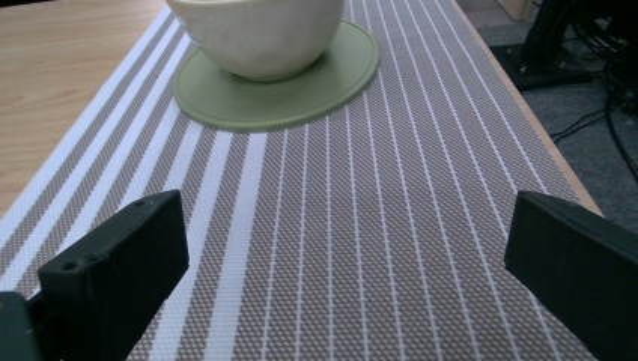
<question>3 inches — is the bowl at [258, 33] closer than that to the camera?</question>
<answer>No</answer>
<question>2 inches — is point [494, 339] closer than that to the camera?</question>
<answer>No</answer>
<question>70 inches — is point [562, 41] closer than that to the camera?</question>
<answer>Yes</answer>
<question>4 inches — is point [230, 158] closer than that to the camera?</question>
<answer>No</answer>
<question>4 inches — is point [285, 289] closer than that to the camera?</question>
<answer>No</answer>
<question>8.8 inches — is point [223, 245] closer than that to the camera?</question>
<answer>Yes</answer>
